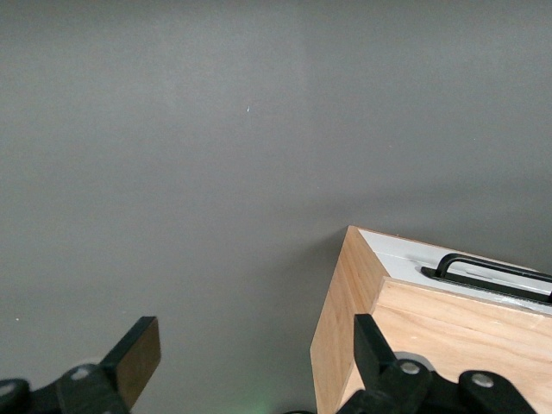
How far is the handle at pixel <492, 268> from the end of the gripper fingers?
=> approximately 38 centimeters
